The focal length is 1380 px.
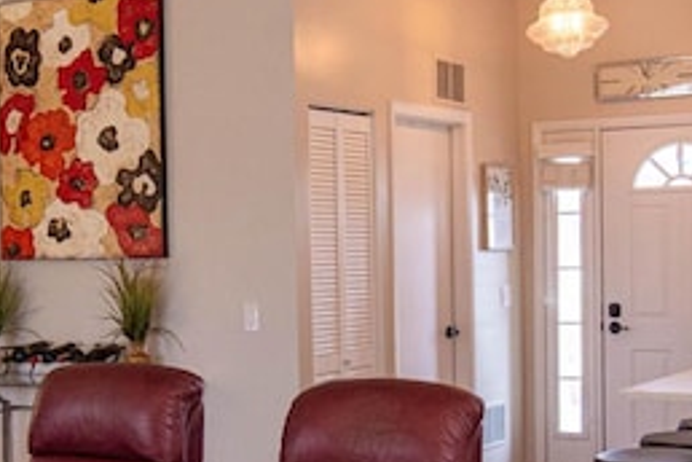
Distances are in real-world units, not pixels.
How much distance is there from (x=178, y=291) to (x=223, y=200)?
0.50 m

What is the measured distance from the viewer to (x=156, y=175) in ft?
21.2

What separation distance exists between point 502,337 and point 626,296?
29.4 inches

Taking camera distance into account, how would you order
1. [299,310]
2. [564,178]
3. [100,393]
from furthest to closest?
[564,178], [299,310], [100,393]

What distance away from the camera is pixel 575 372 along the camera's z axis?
8.19 m

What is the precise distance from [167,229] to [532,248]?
8.75 feet

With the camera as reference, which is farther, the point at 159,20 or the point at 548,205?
the point at 548,205

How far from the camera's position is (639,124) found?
8.00 meters

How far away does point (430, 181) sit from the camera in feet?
24.4

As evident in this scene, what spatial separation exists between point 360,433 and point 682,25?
4.77 metres

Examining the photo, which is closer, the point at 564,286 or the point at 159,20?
the point at 159,20

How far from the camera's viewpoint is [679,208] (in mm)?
7910

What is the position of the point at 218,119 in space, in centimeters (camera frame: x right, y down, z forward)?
(-59, -51, 635)

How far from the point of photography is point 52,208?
6790mm

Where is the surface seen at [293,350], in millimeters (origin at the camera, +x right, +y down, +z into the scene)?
(-234, 531, 6117)

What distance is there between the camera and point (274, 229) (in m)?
6.19

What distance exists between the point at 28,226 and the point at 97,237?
461 mm

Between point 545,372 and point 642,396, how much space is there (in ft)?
11.7

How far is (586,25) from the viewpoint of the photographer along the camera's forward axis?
5.79m

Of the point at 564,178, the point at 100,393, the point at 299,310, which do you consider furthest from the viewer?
the point at 564,178

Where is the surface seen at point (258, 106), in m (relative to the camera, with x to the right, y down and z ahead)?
(-0.39, -0.56, 6.23)

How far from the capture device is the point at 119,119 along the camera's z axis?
6602 mm

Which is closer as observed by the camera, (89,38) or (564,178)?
(89,38)
